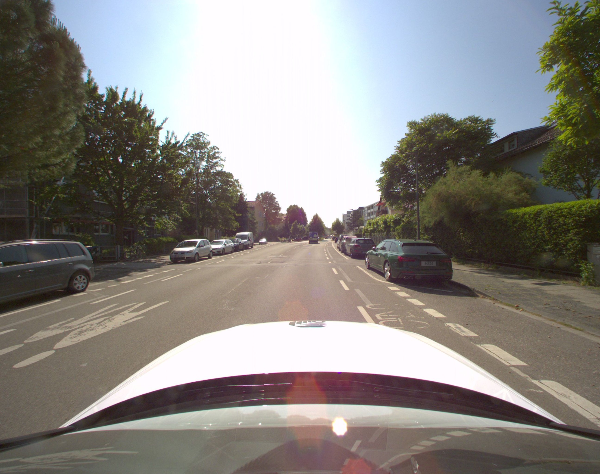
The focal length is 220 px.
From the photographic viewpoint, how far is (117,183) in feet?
58.7

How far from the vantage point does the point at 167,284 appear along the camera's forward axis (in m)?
7.39

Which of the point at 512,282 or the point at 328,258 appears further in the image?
the point at 328,258

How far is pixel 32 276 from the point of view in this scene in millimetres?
5680

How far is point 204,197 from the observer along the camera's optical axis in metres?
33.8

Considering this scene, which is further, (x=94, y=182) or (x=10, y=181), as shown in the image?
(x=94, y=182)

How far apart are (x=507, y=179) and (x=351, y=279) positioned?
955 centimetres

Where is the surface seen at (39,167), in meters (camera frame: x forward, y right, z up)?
(8.43, -9.95, 2.51)

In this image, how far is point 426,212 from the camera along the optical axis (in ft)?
36.5

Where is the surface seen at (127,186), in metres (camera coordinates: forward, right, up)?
(16.72, -13.15, 3.60)

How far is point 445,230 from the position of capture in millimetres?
12605

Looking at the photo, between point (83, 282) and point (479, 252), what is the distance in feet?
50.1

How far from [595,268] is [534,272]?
1.66m

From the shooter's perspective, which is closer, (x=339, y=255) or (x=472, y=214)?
(x=472, y=214)

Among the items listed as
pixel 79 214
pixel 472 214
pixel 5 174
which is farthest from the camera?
pixel 79 214

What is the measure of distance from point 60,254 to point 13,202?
47.4ft

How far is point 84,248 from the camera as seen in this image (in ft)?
24.1

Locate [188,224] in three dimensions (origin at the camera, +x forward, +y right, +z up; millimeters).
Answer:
(27670, -14291, 1327)

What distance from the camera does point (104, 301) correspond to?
554 cm

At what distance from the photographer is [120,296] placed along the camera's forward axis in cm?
601

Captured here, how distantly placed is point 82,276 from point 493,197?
51.5 ft

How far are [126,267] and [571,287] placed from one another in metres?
18.2

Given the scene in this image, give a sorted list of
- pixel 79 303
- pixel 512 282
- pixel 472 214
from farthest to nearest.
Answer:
pixel 472 214 → pixel 512 282 → pixel 79 303
